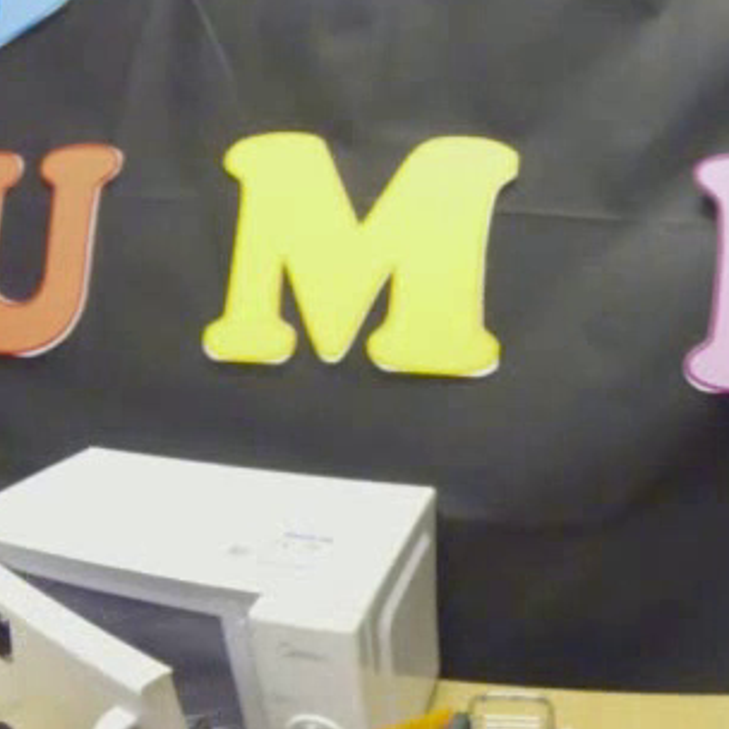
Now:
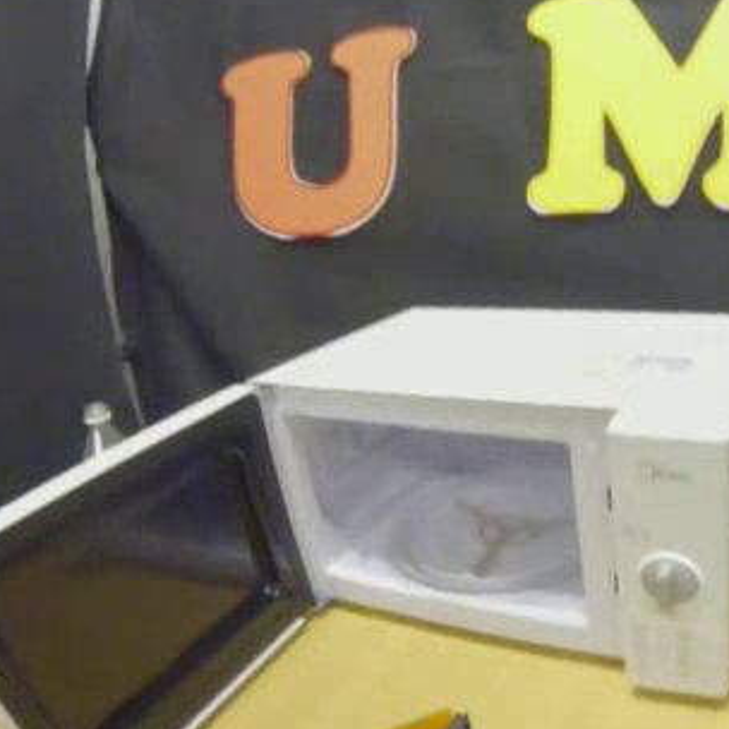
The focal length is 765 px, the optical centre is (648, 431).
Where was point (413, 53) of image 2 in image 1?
[116, 176]
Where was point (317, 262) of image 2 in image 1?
[8, 380]
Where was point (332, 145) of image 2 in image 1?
[31, 261]
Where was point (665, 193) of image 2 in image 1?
[332, 350]
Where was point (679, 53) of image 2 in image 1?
[361, 208]
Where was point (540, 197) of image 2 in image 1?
[215, 344]
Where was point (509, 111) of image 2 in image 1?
[195, 250]
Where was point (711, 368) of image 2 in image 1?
[349, 547]
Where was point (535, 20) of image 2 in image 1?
[233, 156]
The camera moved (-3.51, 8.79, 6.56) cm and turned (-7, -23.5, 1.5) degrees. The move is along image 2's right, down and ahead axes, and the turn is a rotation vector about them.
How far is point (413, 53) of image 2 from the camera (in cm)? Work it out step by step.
In image 1: (116, 176)
Lens distortion: too large to triangulate
Depth ≈ 77.2 cm
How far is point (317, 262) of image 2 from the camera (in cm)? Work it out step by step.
In image 1: (8, 380)
Lens distortion: too large to triangulate
Depth ≈ 89.9 cm
